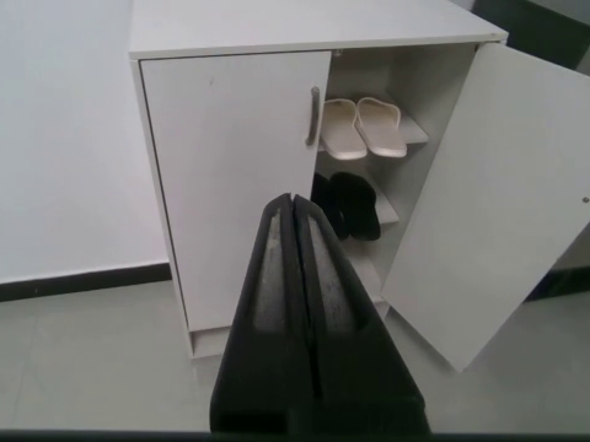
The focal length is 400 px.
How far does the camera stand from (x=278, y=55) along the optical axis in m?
0.478

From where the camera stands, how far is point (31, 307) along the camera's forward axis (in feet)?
3.239

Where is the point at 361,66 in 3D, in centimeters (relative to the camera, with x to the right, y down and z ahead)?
(13.1, -30.7, 81.9)

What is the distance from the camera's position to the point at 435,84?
69.6 centimetres

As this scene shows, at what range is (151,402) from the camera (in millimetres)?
871

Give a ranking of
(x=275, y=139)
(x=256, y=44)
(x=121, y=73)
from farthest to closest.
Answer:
(x=121, y=73) → (x=275, y=139) → (x=256, y=44)

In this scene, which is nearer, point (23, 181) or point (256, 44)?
point (256, 44)

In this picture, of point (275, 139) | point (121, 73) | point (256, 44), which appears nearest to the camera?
point (256, 44)

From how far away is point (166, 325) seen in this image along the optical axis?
100.3 centimetres

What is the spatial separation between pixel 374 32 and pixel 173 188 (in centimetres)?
33.1

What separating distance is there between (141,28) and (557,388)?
46.64 inches

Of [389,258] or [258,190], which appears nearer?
[258,190]

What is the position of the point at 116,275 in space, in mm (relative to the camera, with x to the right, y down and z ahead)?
(-476, 145, 1034)

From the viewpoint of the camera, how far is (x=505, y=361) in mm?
1064

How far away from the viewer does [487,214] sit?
0.656 metres

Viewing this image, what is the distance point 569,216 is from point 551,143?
0.101m

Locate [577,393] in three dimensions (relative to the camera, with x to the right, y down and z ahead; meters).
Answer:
(0.685, 0.422, 1.034)

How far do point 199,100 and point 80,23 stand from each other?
12.53 inches

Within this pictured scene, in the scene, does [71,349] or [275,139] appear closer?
[275,139]

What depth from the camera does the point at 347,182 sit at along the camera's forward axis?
35.43 inches

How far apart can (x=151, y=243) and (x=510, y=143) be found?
2.610ft

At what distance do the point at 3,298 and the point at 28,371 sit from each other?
0.749 ft

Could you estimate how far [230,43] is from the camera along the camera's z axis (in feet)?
1.480
